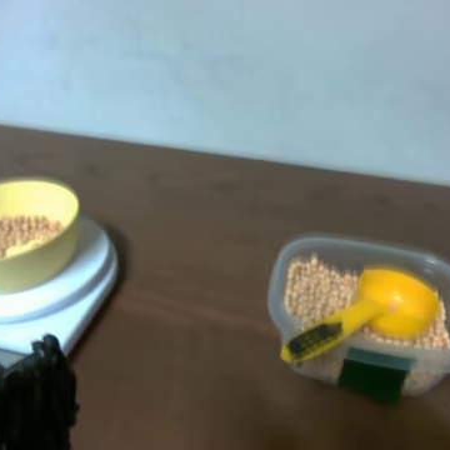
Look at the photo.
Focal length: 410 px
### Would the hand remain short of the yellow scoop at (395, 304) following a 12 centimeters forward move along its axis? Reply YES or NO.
YES

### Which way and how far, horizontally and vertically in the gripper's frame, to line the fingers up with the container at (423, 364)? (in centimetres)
right: 10.7 centimeters, then down: 12.4 centimeters

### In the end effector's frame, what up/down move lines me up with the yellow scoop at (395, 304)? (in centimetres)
down: 11.9 centimeters

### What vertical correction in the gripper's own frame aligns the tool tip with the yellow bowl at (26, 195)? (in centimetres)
down: 6.4 centimeters

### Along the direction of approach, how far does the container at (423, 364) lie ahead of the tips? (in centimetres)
13.3 centimeters

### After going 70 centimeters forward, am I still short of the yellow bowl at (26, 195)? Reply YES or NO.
NO

